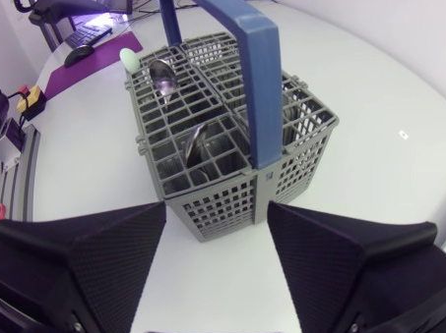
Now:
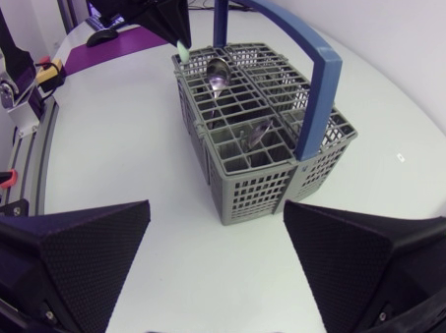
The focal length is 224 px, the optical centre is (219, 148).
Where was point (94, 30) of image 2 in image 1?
[71, 49]
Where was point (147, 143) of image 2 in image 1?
[120, 160]
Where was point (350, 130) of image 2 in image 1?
[329, 116]
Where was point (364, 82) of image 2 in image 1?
[353, 56]
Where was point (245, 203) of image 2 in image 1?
[212, 220]
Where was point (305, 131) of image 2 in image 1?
[252, 131]
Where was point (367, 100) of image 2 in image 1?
[358, 75]
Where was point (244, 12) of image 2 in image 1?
hidden
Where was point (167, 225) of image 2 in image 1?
hidden
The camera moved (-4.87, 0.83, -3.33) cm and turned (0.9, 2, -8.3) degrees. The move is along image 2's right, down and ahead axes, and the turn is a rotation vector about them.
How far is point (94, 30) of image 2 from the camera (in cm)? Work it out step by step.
Same point in image 1: (71, 49)
Lens distortion: too large to triangulate
Depth by eye: about 78.0 cm
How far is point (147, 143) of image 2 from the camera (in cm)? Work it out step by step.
Same point in image 1: (120, 160)
Lens distortion: too large to triangulate
Depth by eye: about 34.8 cm
